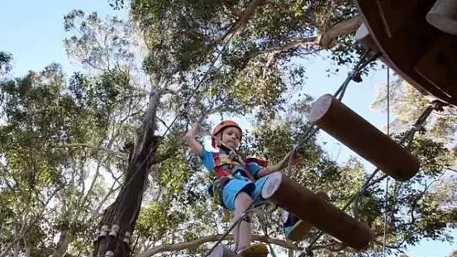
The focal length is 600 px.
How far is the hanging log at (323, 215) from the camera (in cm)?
211.9
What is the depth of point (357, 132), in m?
2.006
